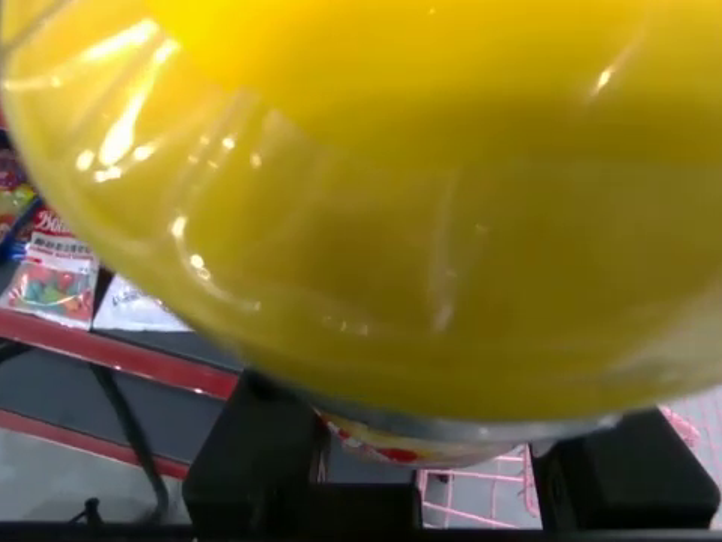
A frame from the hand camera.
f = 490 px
What's the z-distance of point (119,494) from the camera? Roughly is fine. Say it as you would aloud.

ninety-one centimetres

I'd like to know which is nearer the camera: point (124,502) or point (32,261).

point (32,261)

What's the camera depth reading for point (118,291)? Roughly is fine. Say it as you would aloud.

sixty-seven centimetres

Give the depth of point (15,285) relative to the camera. Roughly is fine. Say it as you would aloud.

sixty-seven centimetres

Is point (158,339) less than 40 centimetres from the camera? Write 1 for yes and 0 for no.

0

Distance of point (142,365) from the lens? Roughly is fine. Say it as you would aloud.

sixty-six centimetres

If I drew a straight line from point (124,502) to point (118,291), how long would it be? Roughly is fine. Say it as you would aloud.

forty-seven centimetres

